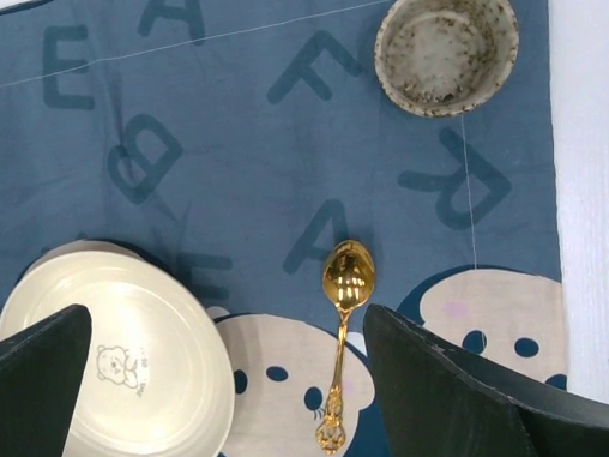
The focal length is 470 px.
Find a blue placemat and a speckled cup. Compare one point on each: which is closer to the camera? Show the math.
Blue placemat: pixel (191, 113), depth ≈ 32.8 cm
Speckled cup: pixel (448, 35), depth ≈ 27.8 cm
Compare the depths: 27.8 < 32.8
Answer: speckled cup
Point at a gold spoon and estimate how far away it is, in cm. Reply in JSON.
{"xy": [350, 269], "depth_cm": 30.0}
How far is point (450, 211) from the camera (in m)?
0.30
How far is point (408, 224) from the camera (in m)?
0.30
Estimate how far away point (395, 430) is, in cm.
12.2
